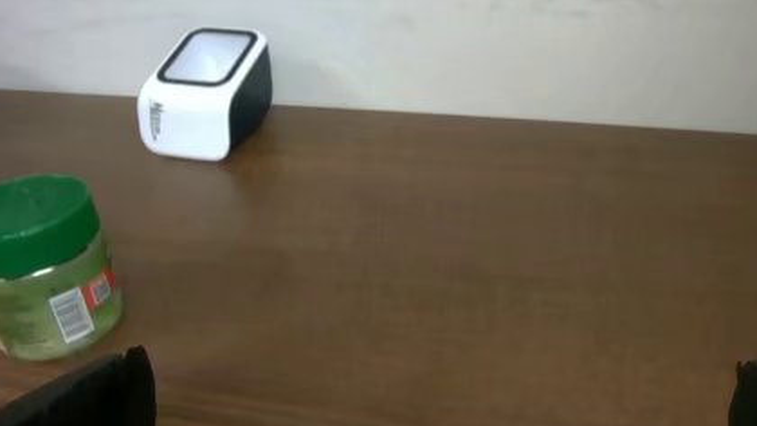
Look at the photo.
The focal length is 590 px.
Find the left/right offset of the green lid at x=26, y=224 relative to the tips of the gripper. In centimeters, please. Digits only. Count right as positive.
-20.3
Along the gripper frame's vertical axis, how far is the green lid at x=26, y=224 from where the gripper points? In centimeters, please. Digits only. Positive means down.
7.2
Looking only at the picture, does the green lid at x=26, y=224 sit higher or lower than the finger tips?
higher
